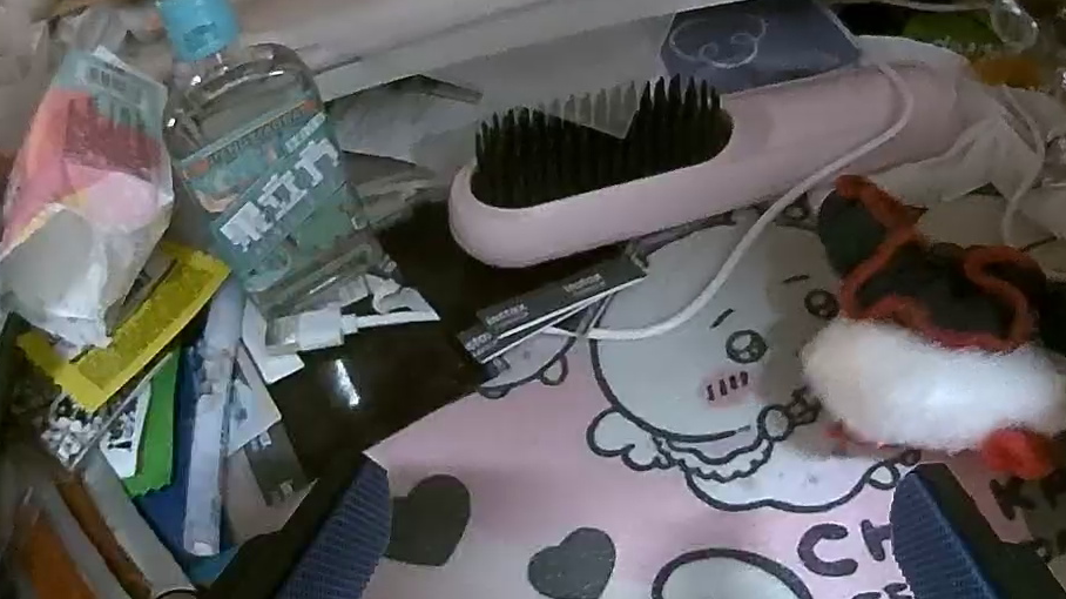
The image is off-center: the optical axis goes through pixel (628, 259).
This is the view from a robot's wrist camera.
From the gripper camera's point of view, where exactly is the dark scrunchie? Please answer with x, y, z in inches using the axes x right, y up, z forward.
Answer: [2.9, -0.1, 6.5]
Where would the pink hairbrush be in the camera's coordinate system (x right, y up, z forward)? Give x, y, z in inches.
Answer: [0.0, 1.2, 8.8]
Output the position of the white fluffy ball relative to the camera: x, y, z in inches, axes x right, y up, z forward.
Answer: [2.7, -1.1, 6.2]
